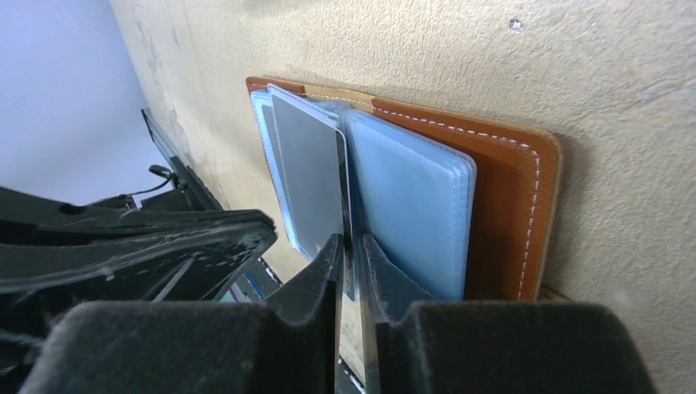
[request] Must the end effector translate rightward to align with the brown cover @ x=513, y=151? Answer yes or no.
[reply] yes
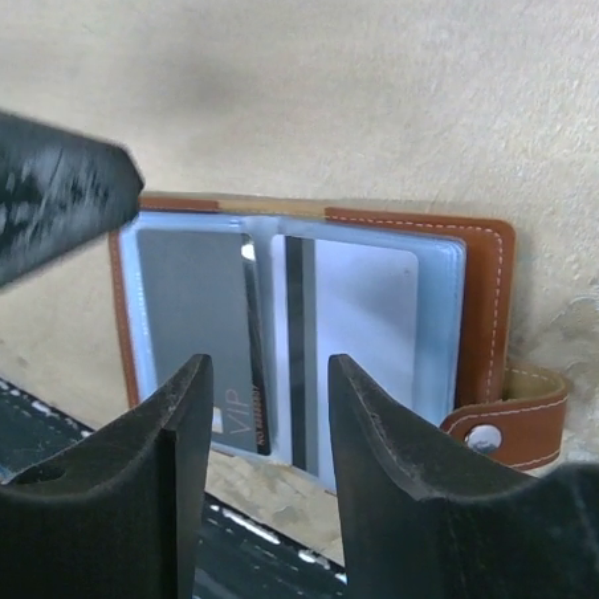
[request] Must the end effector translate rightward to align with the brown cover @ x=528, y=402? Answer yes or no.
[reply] yes
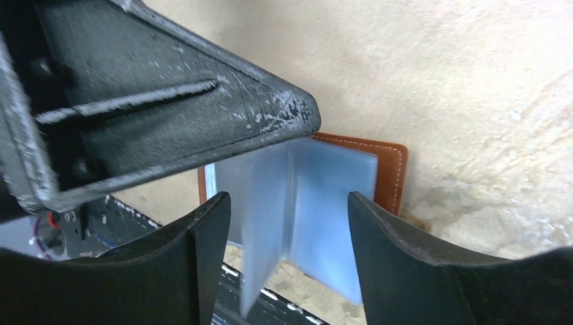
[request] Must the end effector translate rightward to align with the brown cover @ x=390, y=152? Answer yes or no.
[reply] yes
